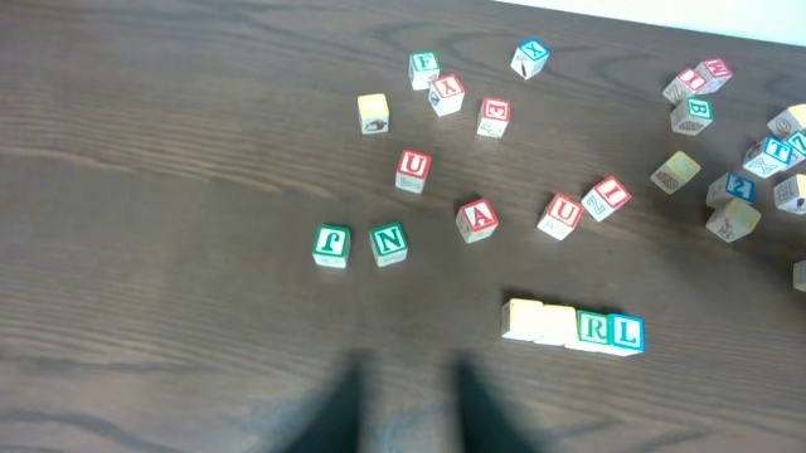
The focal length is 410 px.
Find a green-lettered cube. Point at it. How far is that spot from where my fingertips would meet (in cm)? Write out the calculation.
Where the fingertips would meet: pixel (401, 371), depth ≈ 9.5 cm
Green-lettered cube: pixel (331, 243), depth ≈ 37.7 cm
Ahead = object depth - fingertip depth = 37.7 - 9.5 = 28.2 cm
Right of the fingertips ≈ -6.7 cm
Down from the fingertips ≈ -1.8 cm
Distance = √(ahead² + right² + down²) = √(28.2² + (-6.7)² + (-1.8)²) = 29.0 cm
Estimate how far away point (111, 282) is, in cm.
37.8
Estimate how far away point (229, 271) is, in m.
0.390
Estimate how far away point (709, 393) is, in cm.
37.5
